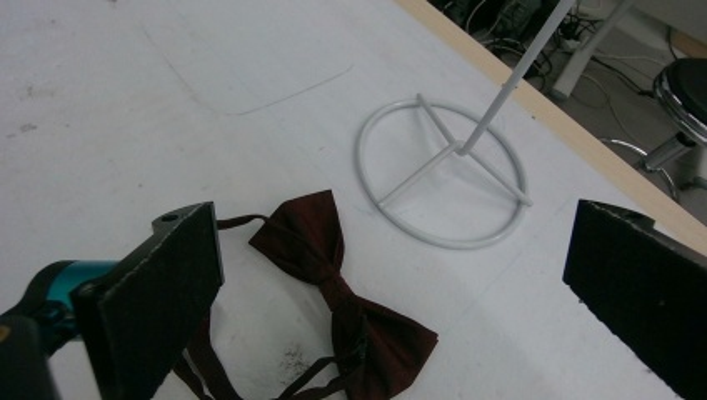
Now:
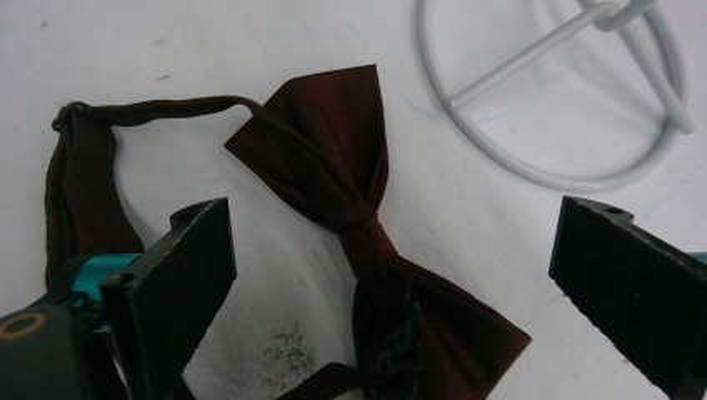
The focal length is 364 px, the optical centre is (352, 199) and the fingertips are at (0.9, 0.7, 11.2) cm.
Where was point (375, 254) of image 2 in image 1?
[340, 294]
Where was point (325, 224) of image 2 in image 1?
[310, 281]
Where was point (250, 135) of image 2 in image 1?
[263, 235]
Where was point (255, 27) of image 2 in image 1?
[260, 173]
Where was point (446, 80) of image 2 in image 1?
[376, 191]
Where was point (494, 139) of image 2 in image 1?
[410, 223]
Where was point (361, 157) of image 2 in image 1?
[327, 240]
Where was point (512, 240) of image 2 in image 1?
[429, 283]
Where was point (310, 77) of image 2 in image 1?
[295, 199]
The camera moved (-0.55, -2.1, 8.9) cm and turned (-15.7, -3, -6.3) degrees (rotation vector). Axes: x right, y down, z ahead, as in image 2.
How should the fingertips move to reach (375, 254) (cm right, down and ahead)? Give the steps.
In image 1: (340, 294)
Lens distortion: small
With the camera's turn undone = (340, 294) rotated by (15.7, 3, 6.3) degrees = (355, 192)
Shift in y = 192 - 254 = -62 px
Pixels from centre = 192 - 199 = -7 px
Depth = (focal length × move down - pixels from centre × move ahead) / shift = (364 × (-2.1) - (-7) × 8.9) / (-62) = (-764.4 - (-62.3)) / (-62) = -702.1 / (-62) = 11.3 cm
Right of the camera = (x - centre x) × depth / focal length = (375 - 352) × 11.3 / 364 = 0.7 cm
Down from the camera = (y - centre y) × depth / focal length = (254 - 199) × 11.3 / 364 = 1.7 cm
From the fingertips = (right, down, depth) - fingertips = (0.7, 1.7, 11.3) - (0.9, 0.7, 11.2) = (-0.2, 1.0, 0.1) cm
Between the fingers? maybe
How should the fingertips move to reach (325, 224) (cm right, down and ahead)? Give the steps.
In image 1: (310, 281)
Lens distortion: small
With the camera's turn undone = (310, 281) rotated by (15.7, 3, 6.3) degrees = (327, 176)
Shift in y = 176 - 224 = -48 px
Pixels from centre = 176 - 199 = -23 px
Depth = (focal length × move down - pixels from centre × move ahead) / shift = (364 × (-2.1) - (-23) × 8.9) / (-48) = (-764.4 - (-204.7)) / (-48) = -559.7 / (-48) = 11.7 cm
Right of the camera = (x - centre x) × depth / focal length = (325 - 352) × 11.7 / 364 = -0.9 cm
Down from the camera = (y - centre y) × depth / focal length = (224 - 199) × 11.7 / 364 = 0.8 cm
From the fingertips = (right, down, depth) - fingertips = (-0.9, 0.8, 11.7) - (0.9, 0.7, 11.2) = (-1.8, 0.1, 0.5) cm
Between the fingers? yes
